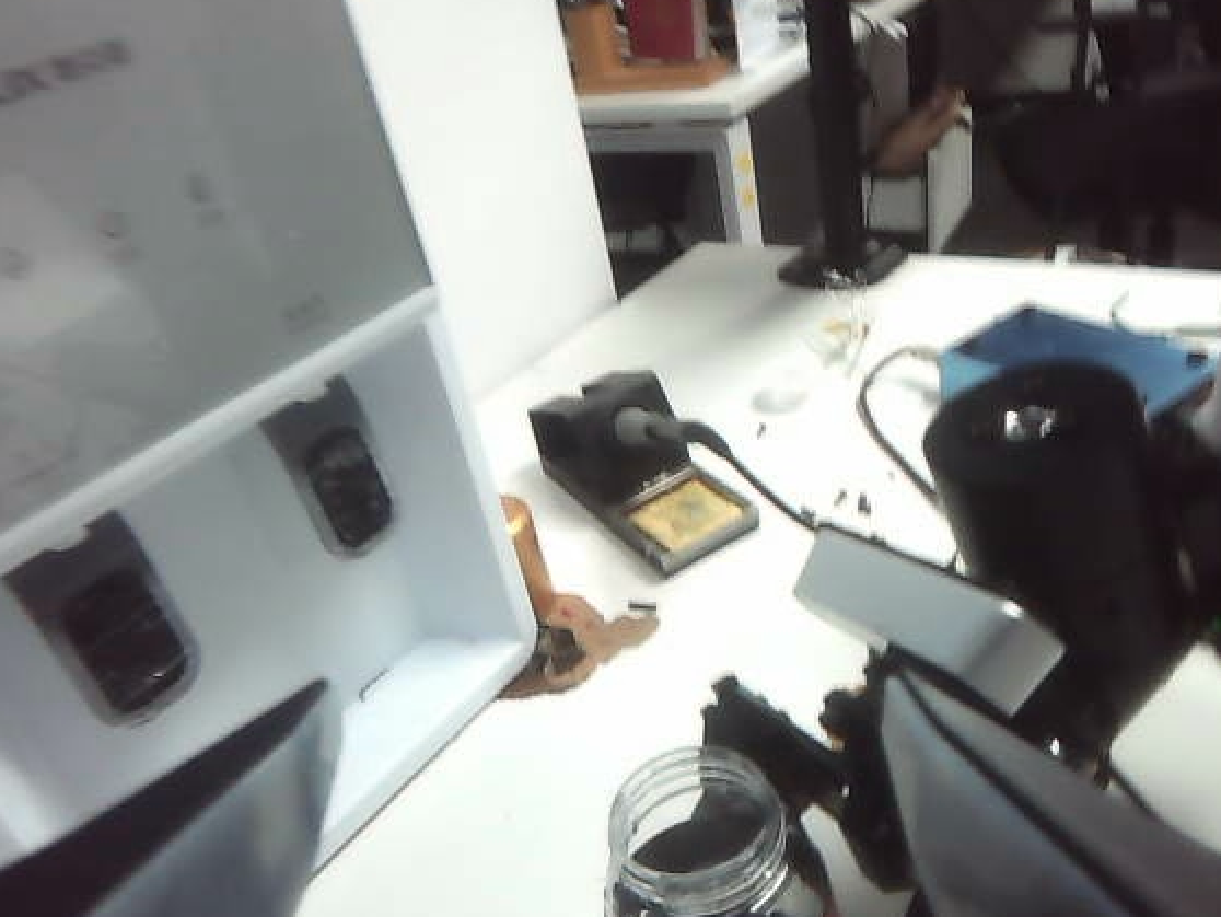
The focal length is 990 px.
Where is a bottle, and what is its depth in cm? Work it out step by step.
Pixel: (714, 883)
Opposite edges: (609, 864), (821, 864)
Span in the image = 821 - 609 = 212 px
Real span ≈ 6.2 cm
Distance = focal length · real span / span in the image = 990 · 6.2 / 212 = 29.0 cm
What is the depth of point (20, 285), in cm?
29.4
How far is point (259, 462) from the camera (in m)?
0.418
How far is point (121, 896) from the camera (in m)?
0.069
